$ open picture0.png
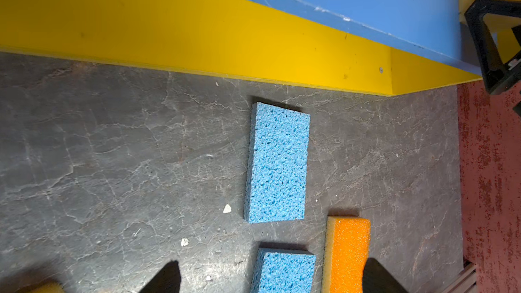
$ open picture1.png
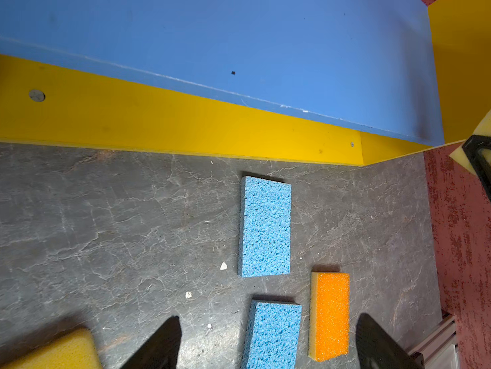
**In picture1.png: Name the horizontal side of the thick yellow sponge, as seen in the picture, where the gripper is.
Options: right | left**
left

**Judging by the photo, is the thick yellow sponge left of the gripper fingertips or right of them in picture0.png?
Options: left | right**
right

